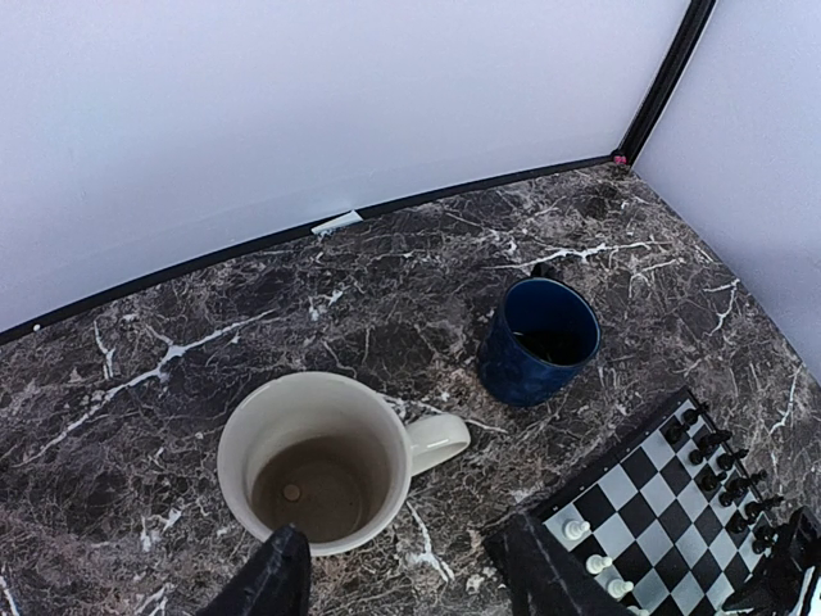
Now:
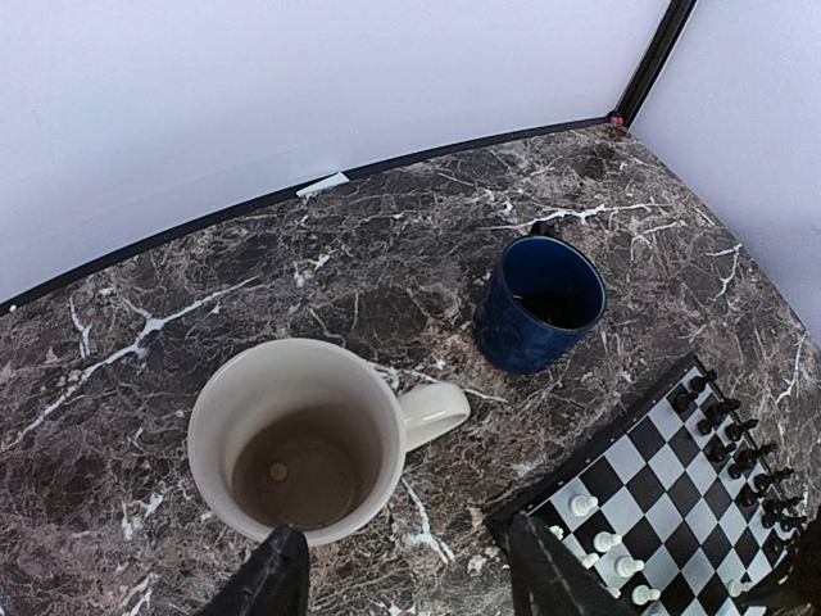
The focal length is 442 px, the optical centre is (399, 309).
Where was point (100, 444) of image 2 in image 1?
[122, 461]
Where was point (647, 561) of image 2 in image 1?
[637, 583]
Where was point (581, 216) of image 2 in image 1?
[582, 255]
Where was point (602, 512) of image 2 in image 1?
[594, 536]
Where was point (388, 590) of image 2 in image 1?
[390, 605]
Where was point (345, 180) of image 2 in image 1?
[358, 218]
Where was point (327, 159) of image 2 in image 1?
[342, 198]
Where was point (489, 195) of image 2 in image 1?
[494, 235]
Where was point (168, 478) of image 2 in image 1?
[187, 495]
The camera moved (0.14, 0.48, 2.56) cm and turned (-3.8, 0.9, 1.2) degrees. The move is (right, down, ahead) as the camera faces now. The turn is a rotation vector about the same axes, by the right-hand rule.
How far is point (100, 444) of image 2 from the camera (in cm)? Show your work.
In image 1: (122, 461)
Lens distortion: too large to triangulate
Depth by eye ≈ 27.4 cm
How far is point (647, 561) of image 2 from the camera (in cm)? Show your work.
In image 1: (637, 583)
Lens distortion: too large to triangulate
Depth by eye ≈ 26.7 cm
